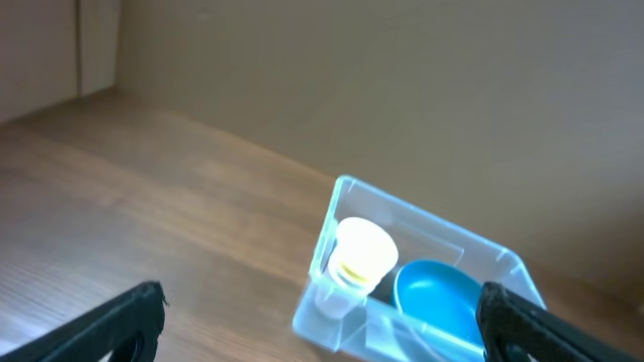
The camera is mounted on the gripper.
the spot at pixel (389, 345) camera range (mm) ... 435
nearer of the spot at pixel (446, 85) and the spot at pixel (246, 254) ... spot at pixel (246, 254)
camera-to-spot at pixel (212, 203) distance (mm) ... 611
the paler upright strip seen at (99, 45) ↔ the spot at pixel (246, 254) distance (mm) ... 596
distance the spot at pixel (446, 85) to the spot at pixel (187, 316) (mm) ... 655
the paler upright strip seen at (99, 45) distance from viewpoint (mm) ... 725
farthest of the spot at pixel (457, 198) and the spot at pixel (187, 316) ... spot at pixel (457, 198)
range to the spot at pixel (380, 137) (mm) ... 796
